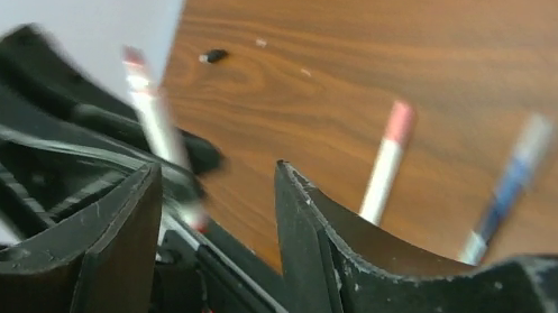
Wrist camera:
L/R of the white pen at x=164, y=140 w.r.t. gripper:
Left
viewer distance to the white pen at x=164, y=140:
16.7 centimetres
